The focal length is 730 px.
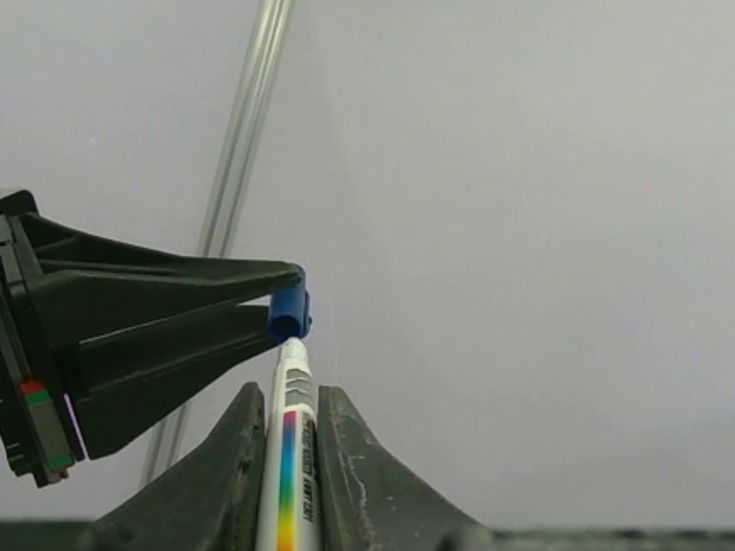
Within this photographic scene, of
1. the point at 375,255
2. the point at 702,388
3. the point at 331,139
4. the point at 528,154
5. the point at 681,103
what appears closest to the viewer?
the point at 702,388

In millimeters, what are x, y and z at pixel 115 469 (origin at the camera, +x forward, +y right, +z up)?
(859, -310, -238)

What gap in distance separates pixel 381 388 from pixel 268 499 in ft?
2.332

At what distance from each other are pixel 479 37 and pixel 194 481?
0.823m

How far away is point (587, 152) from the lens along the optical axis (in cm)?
76.8

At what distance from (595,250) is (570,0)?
274mm

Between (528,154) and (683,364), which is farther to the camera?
(528,154)

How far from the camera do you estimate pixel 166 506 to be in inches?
3.18

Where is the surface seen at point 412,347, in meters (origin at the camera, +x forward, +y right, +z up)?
(0.807, 0.047, -0.080)

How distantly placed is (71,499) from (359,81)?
60.5 cm

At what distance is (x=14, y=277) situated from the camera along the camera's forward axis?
19.6cm

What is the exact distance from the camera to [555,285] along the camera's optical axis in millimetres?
756

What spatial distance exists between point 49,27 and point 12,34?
0.144 feet

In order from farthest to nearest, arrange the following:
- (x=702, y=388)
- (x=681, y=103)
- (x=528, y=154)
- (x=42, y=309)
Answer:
(x=528, y=154)
(x=681, y=103)
(x=702, y=388)
(x=42, y=309)

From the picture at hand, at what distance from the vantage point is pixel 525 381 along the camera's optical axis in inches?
29.50

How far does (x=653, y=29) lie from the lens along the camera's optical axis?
30.05 inches

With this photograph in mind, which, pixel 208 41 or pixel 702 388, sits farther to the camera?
pixel 208 41

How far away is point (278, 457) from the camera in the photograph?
121 millimetres

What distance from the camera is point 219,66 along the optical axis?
917mm

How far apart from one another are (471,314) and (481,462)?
0.507ft

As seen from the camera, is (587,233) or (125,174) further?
(125,174)

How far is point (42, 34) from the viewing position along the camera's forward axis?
27.15 inches

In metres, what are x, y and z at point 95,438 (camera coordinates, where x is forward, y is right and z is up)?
(0.216, -0.084, -0.051)
